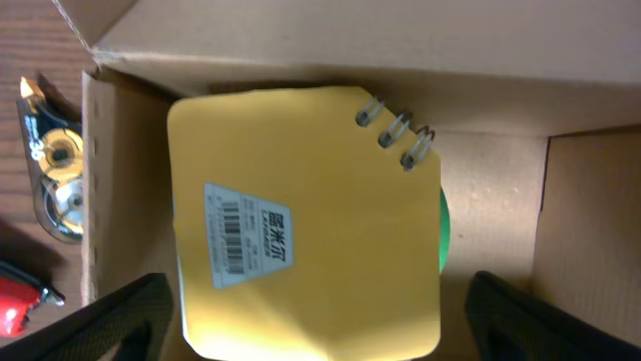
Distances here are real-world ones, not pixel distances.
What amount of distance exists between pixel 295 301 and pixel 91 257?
0.057m

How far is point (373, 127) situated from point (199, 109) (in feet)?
0.164

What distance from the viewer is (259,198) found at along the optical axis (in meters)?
0.092

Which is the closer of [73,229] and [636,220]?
[636,220]

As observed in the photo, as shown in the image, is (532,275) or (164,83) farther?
(532,275)

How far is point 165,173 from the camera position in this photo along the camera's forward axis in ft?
0.386

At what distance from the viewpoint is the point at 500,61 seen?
0.084 metres

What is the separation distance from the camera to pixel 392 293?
92mm

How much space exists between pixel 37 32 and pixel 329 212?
0.213 metres

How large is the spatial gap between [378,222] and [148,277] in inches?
2.55

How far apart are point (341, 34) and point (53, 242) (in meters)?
0.212

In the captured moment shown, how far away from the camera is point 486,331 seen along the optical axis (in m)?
0.084

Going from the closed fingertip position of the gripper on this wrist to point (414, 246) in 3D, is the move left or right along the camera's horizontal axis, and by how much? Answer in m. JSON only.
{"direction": "right", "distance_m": 0.027}

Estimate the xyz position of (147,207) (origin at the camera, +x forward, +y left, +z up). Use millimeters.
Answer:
(108, 57, -9)

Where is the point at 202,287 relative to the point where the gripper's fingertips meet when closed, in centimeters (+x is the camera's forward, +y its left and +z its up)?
(0.2, 3.4, 0.3)

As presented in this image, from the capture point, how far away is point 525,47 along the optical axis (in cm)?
8.6

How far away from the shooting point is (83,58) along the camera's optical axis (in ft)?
0.613

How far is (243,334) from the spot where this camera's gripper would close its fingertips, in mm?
24

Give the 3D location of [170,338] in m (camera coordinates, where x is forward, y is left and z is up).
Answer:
(0.128, 0.058, -0.063)

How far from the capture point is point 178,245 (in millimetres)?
97

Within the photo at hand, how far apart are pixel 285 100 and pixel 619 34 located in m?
0.092

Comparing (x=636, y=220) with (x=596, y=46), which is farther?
(x=636, y=220)

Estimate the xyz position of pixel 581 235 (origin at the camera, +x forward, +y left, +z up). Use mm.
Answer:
(149, -123, -26)

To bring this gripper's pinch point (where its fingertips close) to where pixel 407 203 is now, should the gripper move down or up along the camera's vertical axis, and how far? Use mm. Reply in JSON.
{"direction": "up", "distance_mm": 28}

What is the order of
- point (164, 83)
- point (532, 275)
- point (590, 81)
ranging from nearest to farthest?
point (590, 81) → point (164, 83) → point (532, 275)

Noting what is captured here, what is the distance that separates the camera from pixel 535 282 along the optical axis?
18.0 cm

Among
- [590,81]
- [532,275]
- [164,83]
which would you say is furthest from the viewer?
[532,275]
